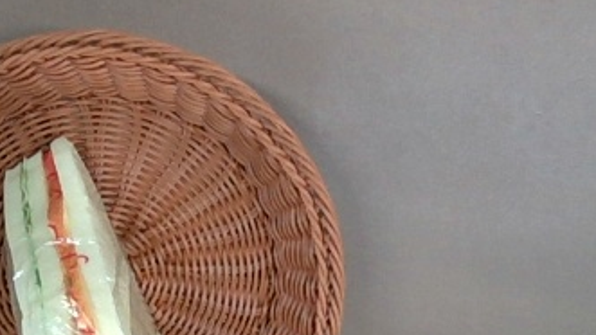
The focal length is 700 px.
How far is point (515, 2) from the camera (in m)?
0.452
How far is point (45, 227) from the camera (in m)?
0.382
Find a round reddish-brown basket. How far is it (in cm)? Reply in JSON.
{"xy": [213, 263], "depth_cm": 44.4}
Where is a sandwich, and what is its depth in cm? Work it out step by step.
Position in the image: (72, 283)
Endpoints: (15, 295), (121, 249)
Size in the image = sqrt((121 - 15)^2 + (295 - 249)^2) = 116 px
Real size: about 6.0 cm
Depth = focal length * real size / size in the image = 700 * 6.0 / 116 = 36.2 cm
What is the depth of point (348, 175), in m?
0.457
